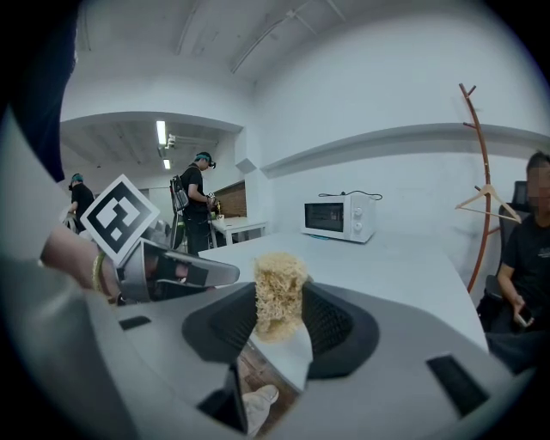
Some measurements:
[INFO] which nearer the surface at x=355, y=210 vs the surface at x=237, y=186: The surface at x=355, y=210.
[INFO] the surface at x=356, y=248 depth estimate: 0.56 m.
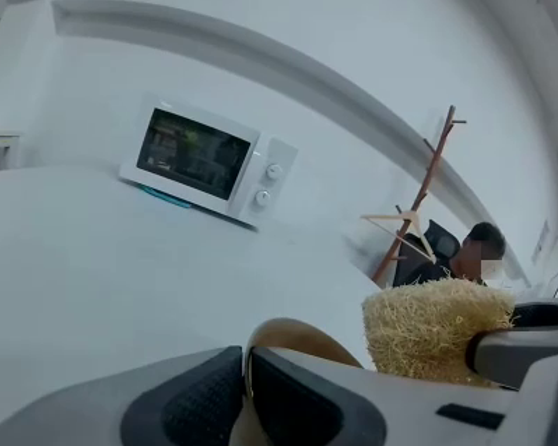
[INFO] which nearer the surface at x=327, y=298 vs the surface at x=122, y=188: The surface at x=327, y=298.
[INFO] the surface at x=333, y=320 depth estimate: 0.31 m.
